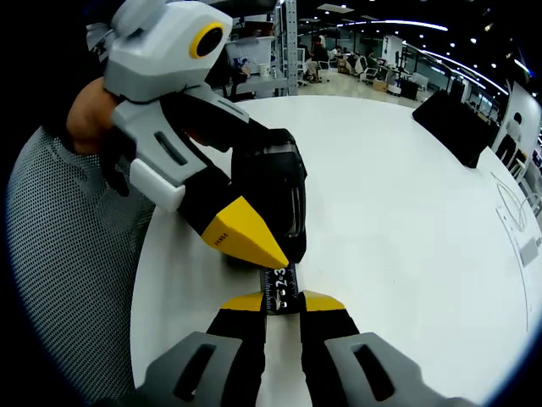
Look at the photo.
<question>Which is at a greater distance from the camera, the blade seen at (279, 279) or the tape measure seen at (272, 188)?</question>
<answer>The blade.</answer>
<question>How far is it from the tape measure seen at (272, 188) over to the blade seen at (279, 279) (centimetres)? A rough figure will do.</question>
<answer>6 centimetres.</answer>
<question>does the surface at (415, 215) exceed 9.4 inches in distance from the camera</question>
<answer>No.</answer>
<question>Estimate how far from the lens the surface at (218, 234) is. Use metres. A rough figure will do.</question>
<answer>0.09 metres.</answer>
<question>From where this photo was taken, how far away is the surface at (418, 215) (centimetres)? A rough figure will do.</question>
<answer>16 centimetres.</answer>
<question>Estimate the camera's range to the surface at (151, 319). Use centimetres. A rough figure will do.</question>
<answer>11 centimetres.</answer>
